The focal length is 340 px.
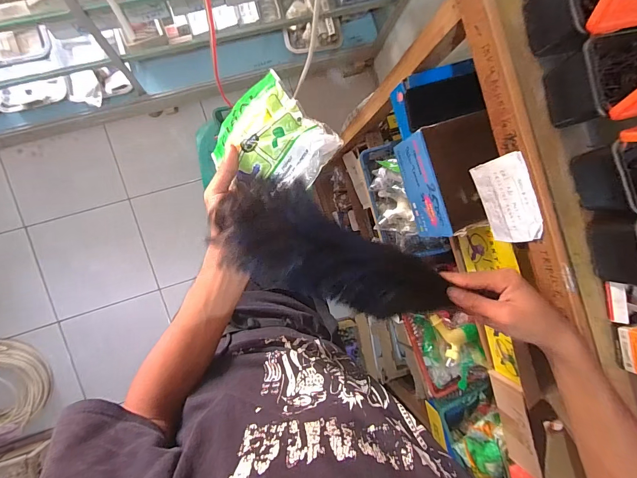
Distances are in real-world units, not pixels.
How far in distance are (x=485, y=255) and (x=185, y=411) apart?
512mm

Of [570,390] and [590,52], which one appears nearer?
[590,52]

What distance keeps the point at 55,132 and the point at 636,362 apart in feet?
6.081

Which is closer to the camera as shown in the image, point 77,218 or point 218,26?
point 218,26

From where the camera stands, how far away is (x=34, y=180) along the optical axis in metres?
1.417

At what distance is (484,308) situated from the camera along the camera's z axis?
37.3cm

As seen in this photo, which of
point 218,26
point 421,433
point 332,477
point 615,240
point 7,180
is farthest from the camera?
point 7,180

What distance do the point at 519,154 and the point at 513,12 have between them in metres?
0.156

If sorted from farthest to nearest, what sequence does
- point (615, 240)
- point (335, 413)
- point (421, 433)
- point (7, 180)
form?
point (7, 180) > point (615, 240) > point (421, 433) > point (335, 413)

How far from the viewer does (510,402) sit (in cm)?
63.1

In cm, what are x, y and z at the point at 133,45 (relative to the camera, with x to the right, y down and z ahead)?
(-65.5, -68.5, 119.2)

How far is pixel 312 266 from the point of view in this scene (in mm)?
366

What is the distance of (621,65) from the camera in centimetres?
36.1

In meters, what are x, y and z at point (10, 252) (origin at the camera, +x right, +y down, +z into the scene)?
(-1.254, 0.054, 1.371)

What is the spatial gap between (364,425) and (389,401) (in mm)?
89

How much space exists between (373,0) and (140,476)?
62.34 inches

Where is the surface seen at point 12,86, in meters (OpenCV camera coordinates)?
(-1.052, -0.526, 1.157)

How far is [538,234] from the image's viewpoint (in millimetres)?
403

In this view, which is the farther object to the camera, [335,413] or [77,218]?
[77,218]

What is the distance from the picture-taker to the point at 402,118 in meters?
0.615

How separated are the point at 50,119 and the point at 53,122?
12 millimetres

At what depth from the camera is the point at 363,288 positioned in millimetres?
384

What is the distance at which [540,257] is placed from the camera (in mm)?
413
